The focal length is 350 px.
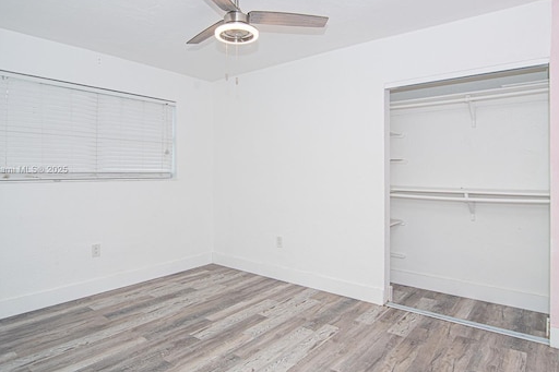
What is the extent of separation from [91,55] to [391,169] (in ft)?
11.5

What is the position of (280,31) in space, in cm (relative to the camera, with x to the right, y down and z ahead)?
(0, -137, 299)

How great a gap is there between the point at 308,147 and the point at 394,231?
57.2 inches

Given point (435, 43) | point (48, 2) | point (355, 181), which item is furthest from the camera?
point (355, 181)

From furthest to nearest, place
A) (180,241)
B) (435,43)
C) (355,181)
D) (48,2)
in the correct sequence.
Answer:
(180,241), (355,181), (435,43), (48,2)

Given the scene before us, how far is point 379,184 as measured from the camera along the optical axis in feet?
10.9

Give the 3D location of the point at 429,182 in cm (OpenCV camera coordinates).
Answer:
(167, -4, 387)

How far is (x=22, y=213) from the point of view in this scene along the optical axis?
311 cm

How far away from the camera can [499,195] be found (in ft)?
11.1

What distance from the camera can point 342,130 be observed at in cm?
355

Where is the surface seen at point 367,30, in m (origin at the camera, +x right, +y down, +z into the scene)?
(0.78, -1.38, 3.01)

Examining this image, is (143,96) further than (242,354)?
Yes

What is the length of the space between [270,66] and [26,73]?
2419mm

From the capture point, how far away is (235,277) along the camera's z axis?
417cm

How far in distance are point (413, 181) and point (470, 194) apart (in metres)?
0.62

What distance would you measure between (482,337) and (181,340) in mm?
2278

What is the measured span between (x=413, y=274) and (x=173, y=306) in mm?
2620

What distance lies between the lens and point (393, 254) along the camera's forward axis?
4137mm

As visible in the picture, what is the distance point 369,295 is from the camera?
3.40 meters

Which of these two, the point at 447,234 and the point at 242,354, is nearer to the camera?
the point at 242,354

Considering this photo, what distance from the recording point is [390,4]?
8.32 feet

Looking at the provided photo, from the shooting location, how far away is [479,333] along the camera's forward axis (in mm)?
2782

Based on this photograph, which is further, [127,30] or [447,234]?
[447,234]
